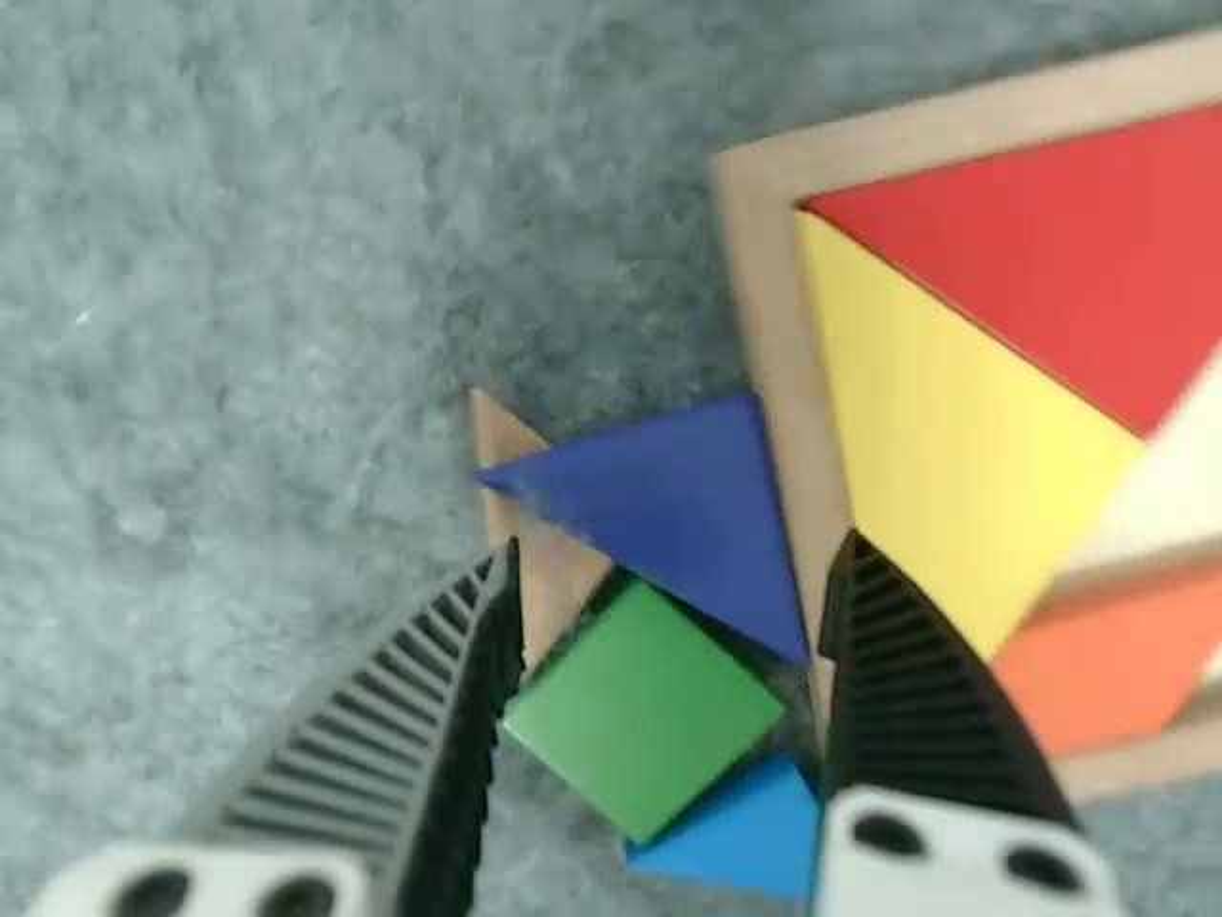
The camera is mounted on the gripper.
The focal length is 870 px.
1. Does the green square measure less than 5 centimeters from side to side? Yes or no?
Yes.
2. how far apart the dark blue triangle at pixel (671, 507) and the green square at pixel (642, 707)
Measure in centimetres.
3.4
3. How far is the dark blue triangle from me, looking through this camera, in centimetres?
14.0
